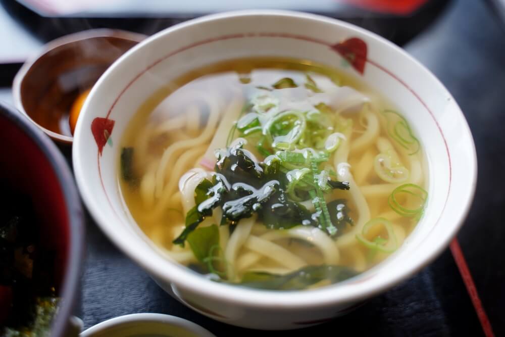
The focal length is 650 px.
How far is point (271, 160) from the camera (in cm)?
27.3
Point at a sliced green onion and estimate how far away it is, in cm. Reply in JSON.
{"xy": [401, 132], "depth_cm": 29.1}
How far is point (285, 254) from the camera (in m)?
0.26
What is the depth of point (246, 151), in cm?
27.9
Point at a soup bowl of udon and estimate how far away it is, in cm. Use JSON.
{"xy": [272, 165], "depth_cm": 27.1}
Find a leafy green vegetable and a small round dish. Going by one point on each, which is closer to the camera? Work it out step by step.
Leafy green vegetable: at (297, 278), depth ~ 24.7 cm
Small round dish: at (66, 76), depth ~ 32.6 cm
Depths: 24.7 < 32.6
Closer to the camera: leafy green vegetable
